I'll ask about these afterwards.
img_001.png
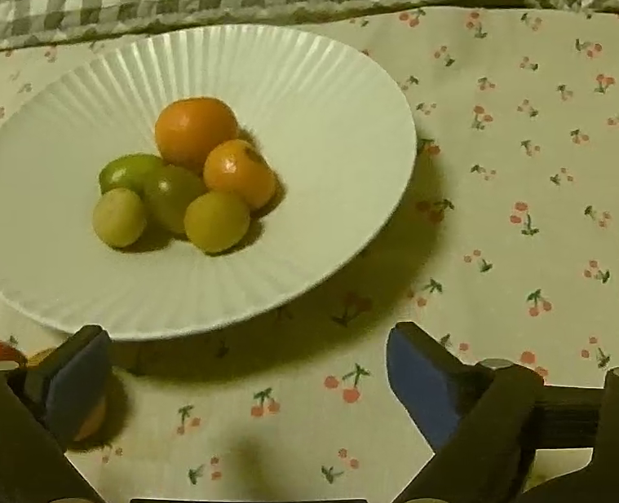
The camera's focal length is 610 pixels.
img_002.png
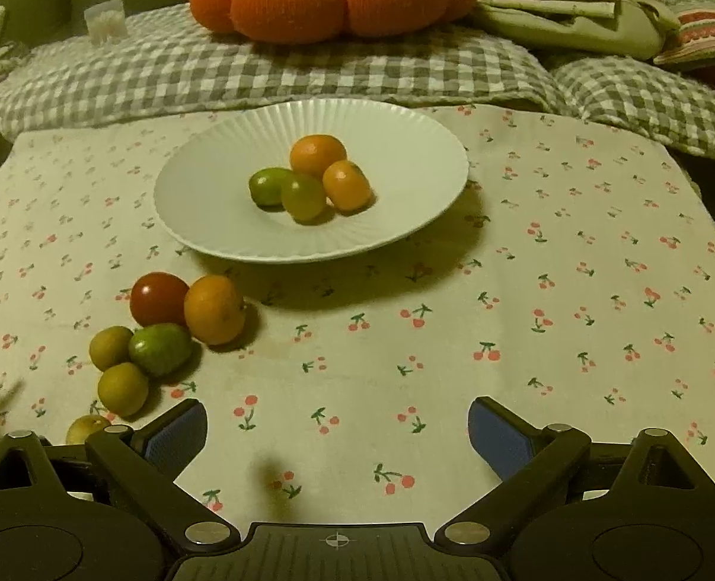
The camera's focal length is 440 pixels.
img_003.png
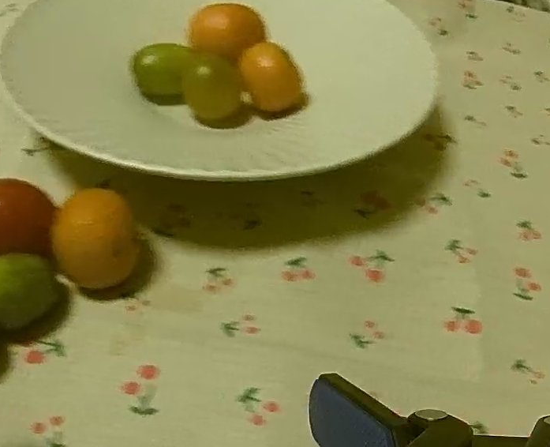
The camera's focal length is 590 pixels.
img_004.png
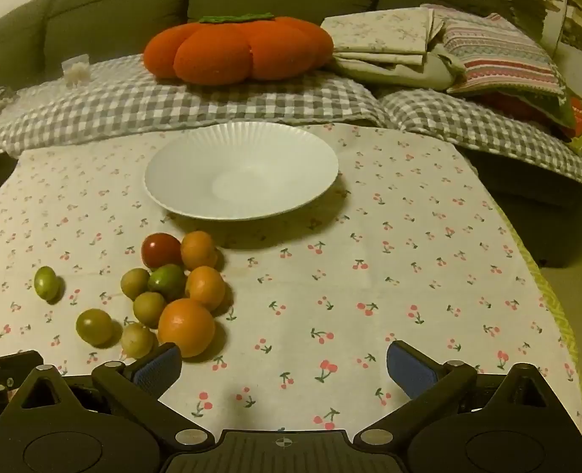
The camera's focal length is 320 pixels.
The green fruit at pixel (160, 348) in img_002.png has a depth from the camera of 0.203 meters.
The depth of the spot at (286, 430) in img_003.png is 0.180 meters.
